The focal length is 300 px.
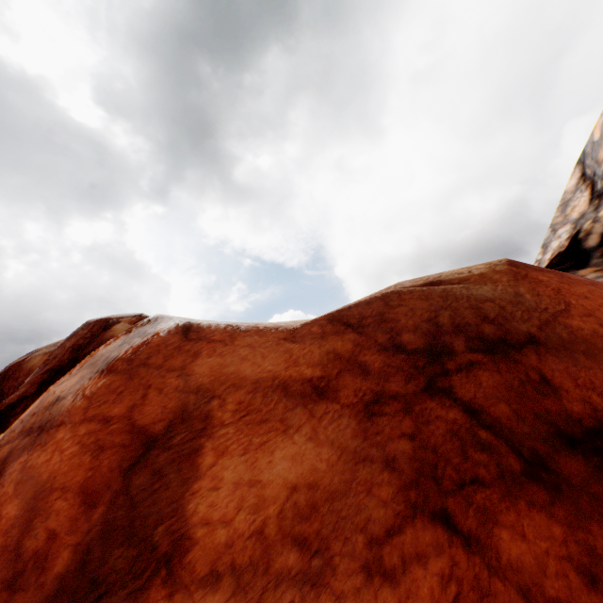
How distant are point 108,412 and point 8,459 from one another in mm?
979

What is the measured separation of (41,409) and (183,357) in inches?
60.1

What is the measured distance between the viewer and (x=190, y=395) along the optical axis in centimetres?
293

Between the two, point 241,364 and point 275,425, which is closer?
point 275,425

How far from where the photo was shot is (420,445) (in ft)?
8.46

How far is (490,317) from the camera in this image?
3.29m

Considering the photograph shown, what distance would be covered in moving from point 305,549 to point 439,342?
2337 mm

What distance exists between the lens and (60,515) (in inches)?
79.5

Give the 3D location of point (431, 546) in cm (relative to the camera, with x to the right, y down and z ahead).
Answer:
(81, 154, 190)

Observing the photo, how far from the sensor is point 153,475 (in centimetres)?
216

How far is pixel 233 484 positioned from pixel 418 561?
131cm

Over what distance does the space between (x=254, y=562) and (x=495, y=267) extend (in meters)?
3.87

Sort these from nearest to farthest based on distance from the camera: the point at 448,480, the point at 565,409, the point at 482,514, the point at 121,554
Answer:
1. the point at 121,554
2. the point at 482,514
3. the point at 448,480
4. the point at 565,409

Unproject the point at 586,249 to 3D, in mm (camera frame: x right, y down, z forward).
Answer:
(10923, -2004, 11555)

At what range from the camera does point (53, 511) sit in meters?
2.06

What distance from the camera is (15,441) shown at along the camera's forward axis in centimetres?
292

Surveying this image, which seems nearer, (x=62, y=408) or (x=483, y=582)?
(x=483, y=582)

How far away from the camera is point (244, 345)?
12.0 feet

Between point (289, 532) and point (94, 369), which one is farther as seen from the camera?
point (94, 369)

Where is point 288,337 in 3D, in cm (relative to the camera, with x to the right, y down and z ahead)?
(-16, 46, 382)

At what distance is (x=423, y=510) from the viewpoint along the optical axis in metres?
2.13

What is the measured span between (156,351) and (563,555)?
12.2 ft

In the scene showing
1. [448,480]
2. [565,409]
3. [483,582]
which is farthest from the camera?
[565,409]
